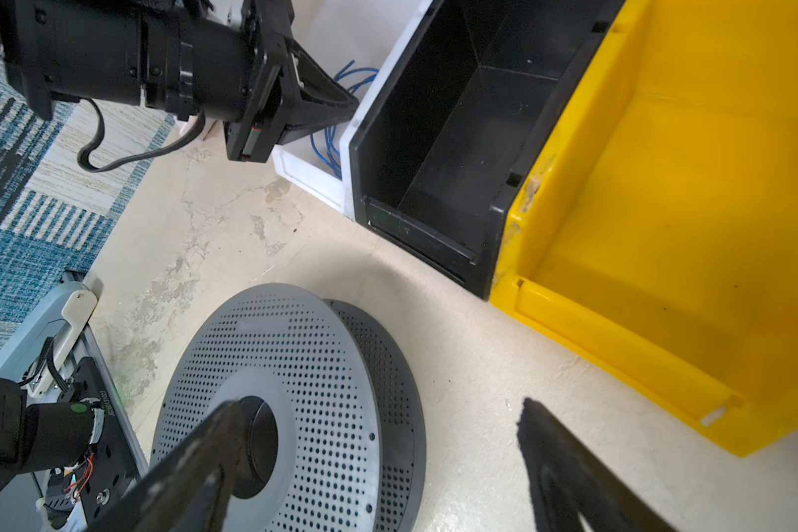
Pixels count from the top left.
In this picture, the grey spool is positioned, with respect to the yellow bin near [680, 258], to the left.
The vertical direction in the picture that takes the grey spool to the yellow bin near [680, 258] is up.
